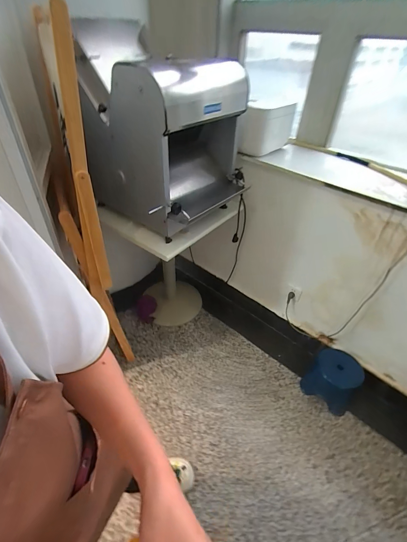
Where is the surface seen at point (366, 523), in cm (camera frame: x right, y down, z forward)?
(64.0, 99.5, 111.6)

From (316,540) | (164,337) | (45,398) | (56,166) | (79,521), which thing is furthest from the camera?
(164,337)

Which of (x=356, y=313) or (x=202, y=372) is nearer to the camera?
(x=356, y=313)

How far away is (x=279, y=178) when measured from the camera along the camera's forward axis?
1336 millimetres

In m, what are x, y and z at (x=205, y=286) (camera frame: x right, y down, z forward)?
(0.013, 0.116, 2.153)

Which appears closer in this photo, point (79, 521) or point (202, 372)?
point (79, 521)

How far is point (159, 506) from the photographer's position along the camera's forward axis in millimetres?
282

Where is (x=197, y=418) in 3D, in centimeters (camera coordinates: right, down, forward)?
(-2.7, 72.9, 139.6)

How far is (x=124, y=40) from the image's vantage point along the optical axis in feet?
4.819

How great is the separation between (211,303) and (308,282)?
2.471ft

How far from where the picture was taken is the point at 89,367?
0.345 metres

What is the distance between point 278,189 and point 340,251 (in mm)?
424

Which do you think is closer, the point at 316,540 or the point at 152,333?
the point at 316,540

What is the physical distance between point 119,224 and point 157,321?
2.446 feet

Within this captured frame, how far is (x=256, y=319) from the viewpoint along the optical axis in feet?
6.231

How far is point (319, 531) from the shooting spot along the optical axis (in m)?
1.093

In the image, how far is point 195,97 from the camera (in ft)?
3.149

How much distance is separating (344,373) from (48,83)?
1929 mm

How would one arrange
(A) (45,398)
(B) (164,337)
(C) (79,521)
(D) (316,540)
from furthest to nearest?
(B) (164,337) → (D) (316,540) → (C) (79,521) → (A) (45,398)

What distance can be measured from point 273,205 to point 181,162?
52.6cm

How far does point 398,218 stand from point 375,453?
3.552ft

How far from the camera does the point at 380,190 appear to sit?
3.835 ft

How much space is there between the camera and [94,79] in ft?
3.825
